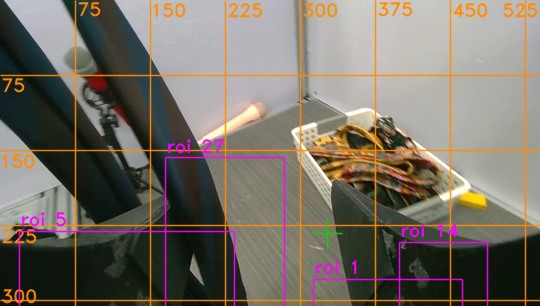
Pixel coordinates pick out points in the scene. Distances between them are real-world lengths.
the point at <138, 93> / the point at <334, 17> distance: 73.4 cm
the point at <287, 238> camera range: 50.8 cm
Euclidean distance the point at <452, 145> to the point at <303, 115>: 39.4 cm
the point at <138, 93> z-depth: 8.7 cm
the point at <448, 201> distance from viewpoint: 44.2 cm
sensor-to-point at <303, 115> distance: 82.9 cm
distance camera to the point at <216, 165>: 69.5 cm
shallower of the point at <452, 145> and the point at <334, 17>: The point at <452, 145>
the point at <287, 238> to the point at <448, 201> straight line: 27.6 cm
